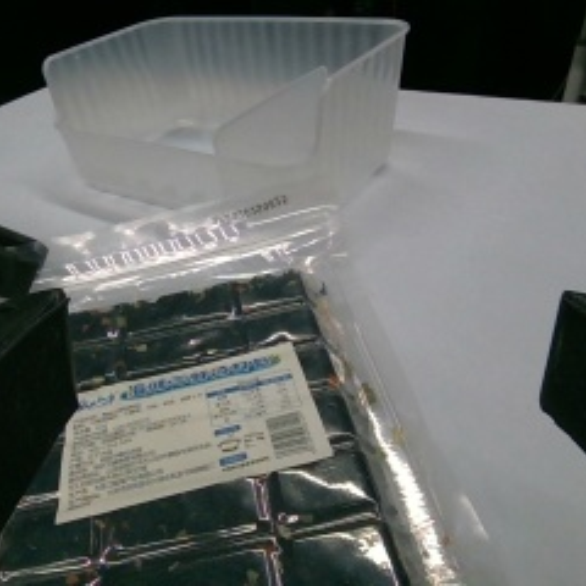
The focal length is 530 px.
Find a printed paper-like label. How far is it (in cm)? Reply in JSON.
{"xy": [208, 423], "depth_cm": 19.6}
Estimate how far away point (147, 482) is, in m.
0.180
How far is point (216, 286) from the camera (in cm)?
26.7
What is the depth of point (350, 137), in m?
0.314
